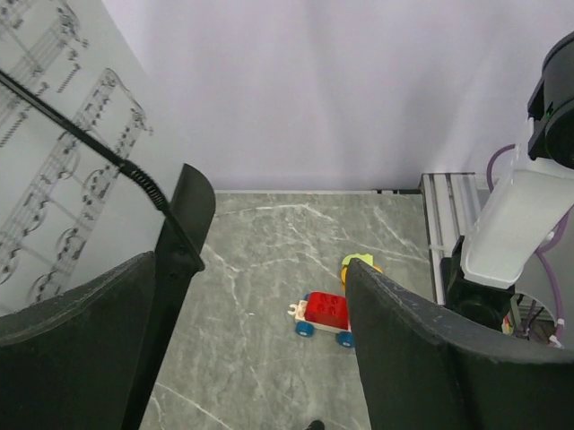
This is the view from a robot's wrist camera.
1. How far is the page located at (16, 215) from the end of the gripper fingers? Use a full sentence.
Measured from the fingertips, the page located at (16, 215) is 8.0 cm away.
